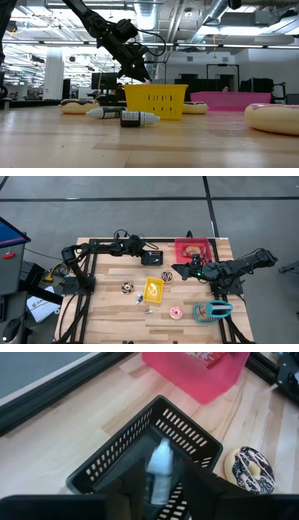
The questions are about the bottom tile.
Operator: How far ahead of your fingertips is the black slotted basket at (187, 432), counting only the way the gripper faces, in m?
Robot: The black slotted basket at (187, 432): 0.118 m.
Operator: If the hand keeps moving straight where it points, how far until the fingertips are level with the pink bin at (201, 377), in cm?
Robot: Around 18.6 cm to go.
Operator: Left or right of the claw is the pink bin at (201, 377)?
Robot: My answer: right.
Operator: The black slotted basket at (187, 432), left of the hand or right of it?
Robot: Right!
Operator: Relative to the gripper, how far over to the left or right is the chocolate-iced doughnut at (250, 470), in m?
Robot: Probably 0.150 m right.
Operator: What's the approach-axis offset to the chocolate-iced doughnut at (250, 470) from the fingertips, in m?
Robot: Roughly 0.112 m ahead of the tips.
